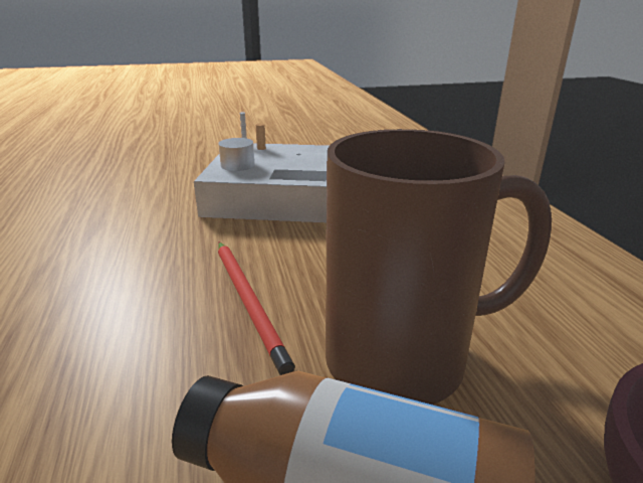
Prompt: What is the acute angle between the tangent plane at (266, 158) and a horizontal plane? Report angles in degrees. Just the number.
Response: 0

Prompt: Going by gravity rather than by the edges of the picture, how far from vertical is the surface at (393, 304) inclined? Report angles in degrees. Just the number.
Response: 0

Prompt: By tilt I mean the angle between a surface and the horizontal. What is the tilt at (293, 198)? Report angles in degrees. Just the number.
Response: 90

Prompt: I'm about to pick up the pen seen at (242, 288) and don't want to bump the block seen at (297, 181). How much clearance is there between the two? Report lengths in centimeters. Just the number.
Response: 4.7

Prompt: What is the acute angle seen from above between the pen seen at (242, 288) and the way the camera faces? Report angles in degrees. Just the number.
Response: 24

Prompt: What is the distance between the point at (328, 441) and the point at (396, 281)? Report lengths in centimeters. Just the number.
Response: 6.5

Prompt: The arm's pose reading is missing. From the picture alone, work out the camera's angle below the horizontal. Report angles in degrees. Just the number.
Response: 28

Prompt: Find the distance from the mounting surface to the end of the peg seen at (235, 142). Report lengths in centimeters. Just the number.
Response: 1.9

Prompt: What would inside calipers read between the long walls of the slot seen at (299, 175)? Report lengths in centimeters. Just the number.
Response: 2.3

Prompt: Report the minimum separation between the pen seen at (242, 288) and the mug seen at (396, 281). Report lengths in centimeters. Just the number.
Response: 1.6

